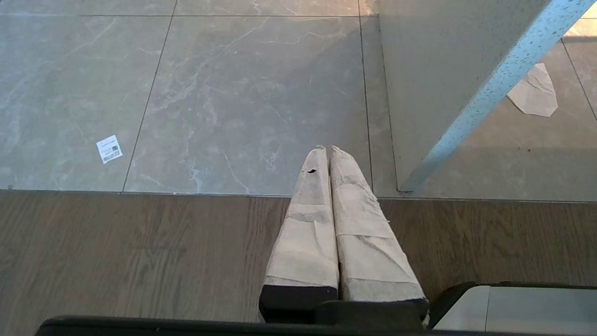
How far from the camera would you say the spot at pixel 100,313 is?
The spot at pixel 100,313 sits about 64.0 cm away.
Find the difference in distance from the camera, the grey tiles at pixel 233,93 versus the spot at pixel 422,86.
It's 28.0 cm farther away.
How much distance separates the camera from the spot at pixel 235,149?
I'd estimate 78.7 cm.
the camera and the small white label at pixel 109,149 more than 46 cm apart? True or false?
true
Depth check: is the spot at pixel 244,162 in front of the spot at pixel 473,60 from the camera's point of view? True or false?
false
